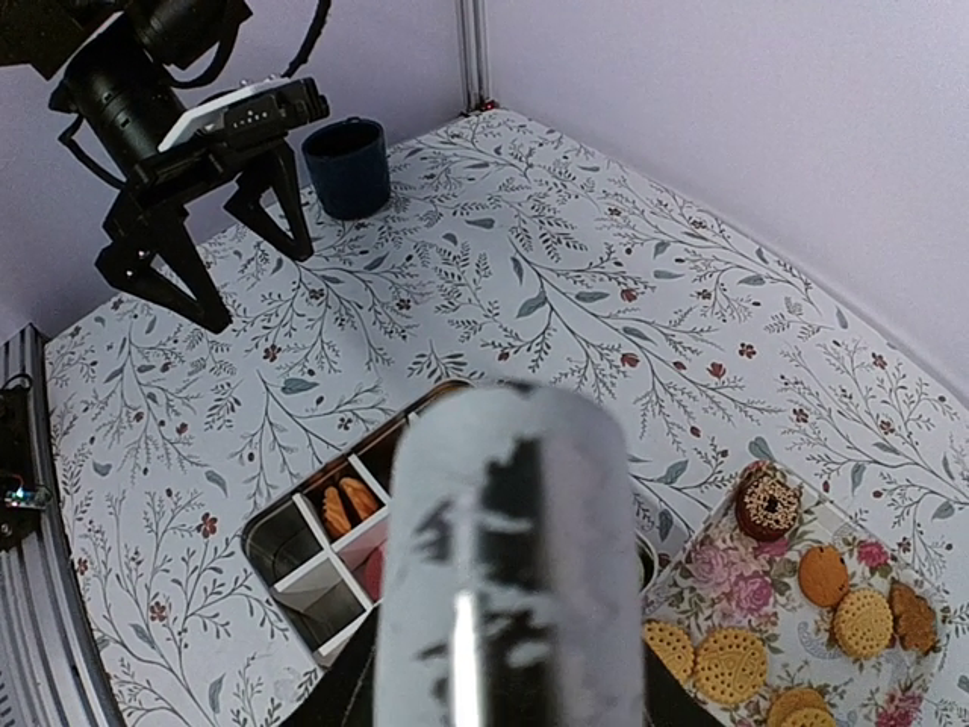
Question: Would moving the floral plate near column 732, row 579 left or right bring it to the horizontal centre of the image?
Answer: left

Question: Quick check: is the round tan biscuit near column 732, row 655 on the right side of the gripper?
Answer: yes

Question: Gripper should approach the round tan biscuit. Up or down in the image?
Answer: down

